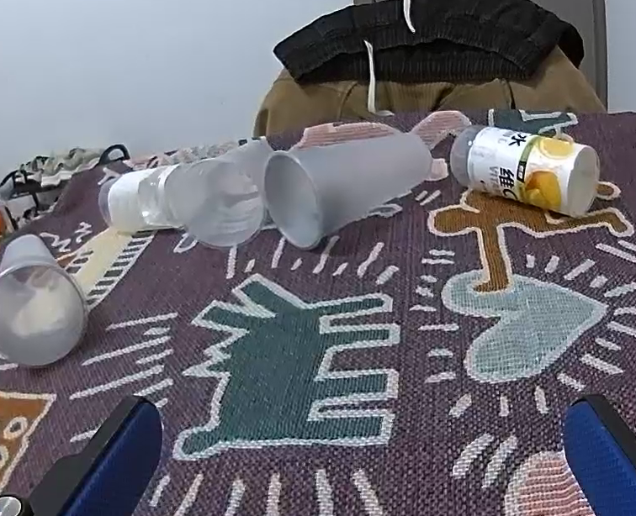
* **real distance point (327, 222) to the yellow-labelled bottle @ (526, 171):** 170mm
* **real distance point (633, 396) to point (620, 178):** 291mm
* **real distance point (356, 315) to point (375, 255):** 77mm
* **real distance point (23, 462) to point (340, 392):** 219mm
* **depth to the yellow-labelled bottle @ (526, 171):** 401mm
